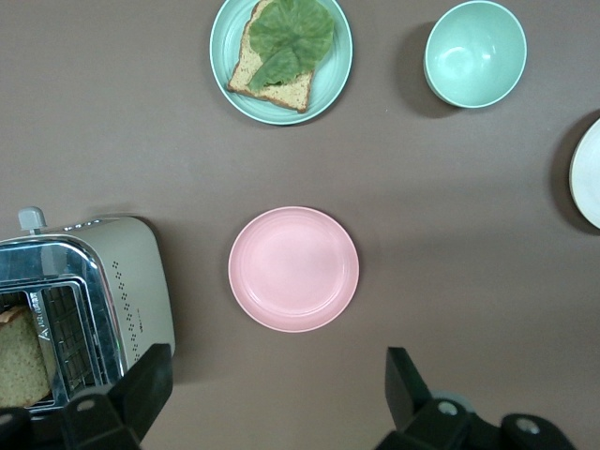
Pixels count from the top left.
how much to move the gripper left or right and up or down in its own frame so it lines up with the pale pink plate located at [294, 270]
Left 0.3cm, then down 3.8cm
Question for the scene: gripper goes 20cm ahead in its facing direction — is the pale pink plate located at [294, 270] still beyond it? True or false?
True
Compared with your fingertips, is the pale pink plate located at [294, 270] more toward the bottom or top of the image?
Top
